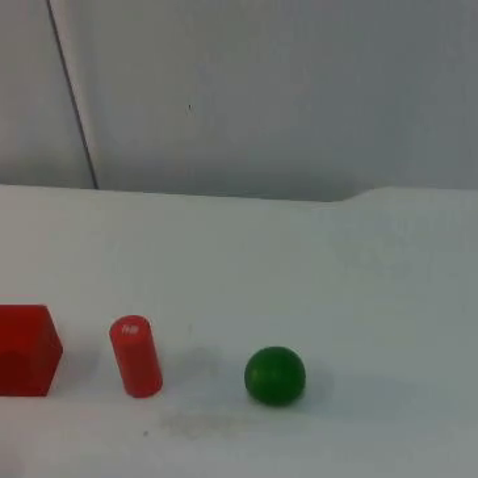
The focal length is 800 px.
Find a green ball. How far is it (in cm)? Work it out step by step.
Location: (275, 373)
Opposite edges: (244, 376), (305, 376)
Size in the image = 305 - 244 = 61 px
Real size ≈ 4.3 cm
Distance from the camera = focal length * real size / size in the image = 800 * 4.3 / 61 = 56.4 cm
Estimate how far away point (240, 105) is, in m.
0.731
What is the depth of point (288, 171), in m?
0.778
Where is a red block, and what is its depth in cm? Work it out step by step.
Location: (12, 348)
Opposite edges: (11, 305), (11, 395)
Size in the image = 395 - 305 = 90 px
Real size ≈ 6.7 cm
Distance from the camera = focal length * real size / size in the image = 800 * 6.7 / 90 = 59.6 cm
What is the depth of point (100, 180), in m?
0.811
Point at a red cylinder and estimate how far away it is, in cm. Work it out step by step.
Location: (131, 338)
Opposite edges: (117, 361), (155, 351)
Size in the image = sqrt((155 - 117)^2 + (361 - 351)^2) = 39 px
Real size ≈ 2.7 cm
Distance from the camera = focal length * real size / size in the image = 800 * 2.7 / 39 = 55.4 cm
